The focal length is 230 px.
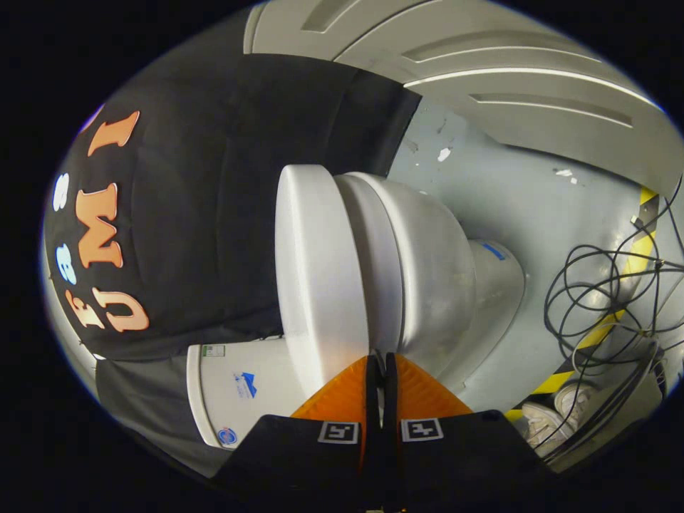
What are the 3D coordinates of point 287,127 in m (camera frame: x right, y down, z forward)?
(-0.224, -0.545, 0.731)

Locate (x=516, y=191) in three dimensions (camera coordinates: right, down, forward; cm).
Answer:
(37.2, -17.3, 38.8)

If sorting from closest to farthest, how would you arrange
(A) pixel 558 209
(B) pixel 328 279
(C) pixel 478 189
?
(B) pixel 328 279
(A) pixel 558 209
(C) pixel 478 189

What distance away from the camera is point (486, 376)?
1.317ft

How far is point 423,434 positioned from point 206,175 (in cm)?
95.3

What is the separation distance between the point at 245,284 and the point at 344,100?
1045 millimetres

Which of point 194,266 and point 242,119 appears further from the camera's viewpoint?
point 194,266

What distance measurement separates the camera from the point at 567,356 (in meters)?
0.234

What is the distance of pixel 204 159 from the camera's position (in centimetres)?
67.7

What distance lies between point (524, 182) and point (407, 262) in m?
0.444

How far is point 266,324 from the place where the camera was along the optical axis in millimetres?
1305

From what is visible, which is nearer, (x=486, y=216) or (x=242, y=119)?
(x=486, y=216)

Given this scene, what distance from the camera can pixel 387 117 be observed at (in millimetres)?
819

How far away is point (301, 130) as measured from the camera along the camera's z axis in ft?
2.474

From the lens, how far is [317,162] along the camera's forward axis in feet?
2.851

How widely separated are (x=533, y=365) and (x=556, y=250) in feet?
0.905

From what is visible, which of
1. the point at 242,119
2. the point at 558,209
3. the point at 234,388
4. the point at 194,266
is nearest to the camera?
the point at 558,209

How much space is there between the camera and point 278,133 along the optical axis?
73.3 cm

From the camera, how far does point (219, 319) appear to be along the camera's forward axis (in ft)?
3.793

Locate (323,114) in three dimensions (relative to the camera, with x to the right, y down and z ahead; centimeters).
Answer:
(-9.9, -62.1, 73.6)

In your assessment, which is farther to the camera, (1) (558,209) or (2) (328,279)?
(1) (558,209)

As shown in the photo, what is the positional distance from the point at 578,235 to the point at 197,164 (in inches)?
43.48

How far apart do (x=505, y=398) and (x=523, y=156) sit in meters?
0.644
